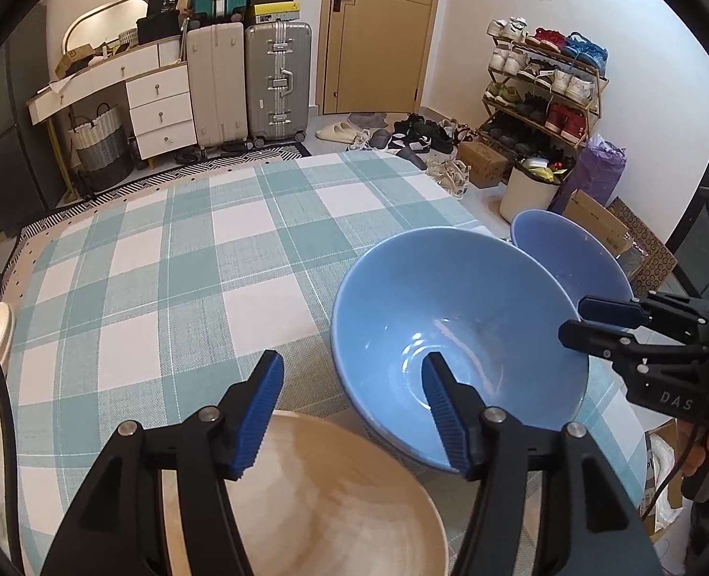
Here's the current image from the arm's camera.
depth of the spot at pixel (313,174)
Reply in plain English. In this image, the depth of the spot at pixel (313,174) is roughly 0.523 m.
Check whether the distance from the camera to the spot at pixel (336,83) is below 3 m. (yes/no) Yes
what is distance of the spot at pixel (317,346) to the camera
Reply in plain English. The z-distance from the camera to the spot at pixel (317,346) is 0.297 m.
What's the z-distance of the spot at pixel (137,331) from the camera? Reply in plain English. The spot at pixel (137,331) is at a depth of 0.272 m.
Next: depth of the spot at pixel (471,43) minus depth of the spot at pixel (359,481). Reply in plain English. The spot at pixel (471,43) sits deeper in the scene than the spot at pixel (359,481), by 1.535 m.
